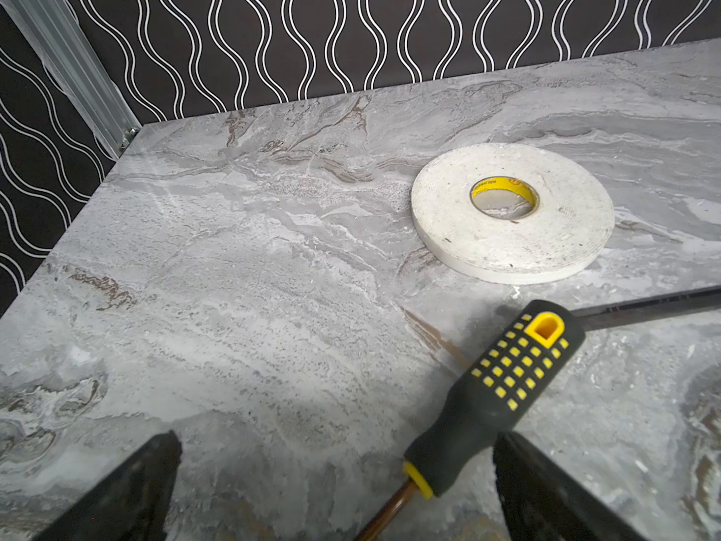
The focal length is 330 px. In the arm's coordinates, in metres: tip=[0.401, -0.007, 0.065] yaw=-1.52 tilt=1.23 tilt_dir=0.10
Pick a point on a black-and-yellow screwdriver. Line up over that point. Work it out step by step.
Black-and-yellow screwdriver: at (502, 390)
Where the gripper would land: (355, 500)
Error right in the picture ≈ 0.061 m
Error up in the picture ≈ 0.026 m
Picture right, in the arm's axes = (cos(yaw), sin(yaw)) = (cos(-1.52), sin(-1.52)) = (0.051, -0.999)
Picture up, in the arm's axes = (-sin(yaw), cos(yaw)) = (0.999, 0.051)
Move = error right · picture right + error up · picture up = 0.061 · (0.051, -0.999) + 0.026 · (0.999, 0.051) = (0.029, -0.060) m
Goal = tip + move = (0.401, -0.007) + (0.029, -0.060) = (0.430, -0.067) m
Length of the move = √(0.029² + (-0.060)²) = 0.067 m
Lined up before moving (within 0.02 m)? 0.067 ≥ 0.02, so no
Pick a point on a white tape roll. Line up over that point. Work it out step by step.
White tape roll: at (513, 210)
Where the gripper would land: (355, 500)
Error right in the picture ≈ 0.111 m
Error up in the picture ≈ 0.143 m
Picture right, in the arm's axes = (cos(yaw), sin(yaw)) = (cos(-1.52), sin(-1.52)) = (0.051, -0.999)
Picture up, in the arm's axes = (-sin(yaw), cos(yaw)) = (0.999, 0.051)
Move = error right · picture right + error up · picture up = 0.111 · (0.051, -0.999) + 0.143 · (0.999, 0.051) = (0.149, -0.104) m
Goal = tip + move = (0.401, -0.007) + (0.149, -0.104) = (0.550, -0.111) m
Length of the move = √(0.149² + (-0.104)²) = 0.182 m
Lined up before moving (within 0.02 m)? 0.182 ≥ 0.02, so no
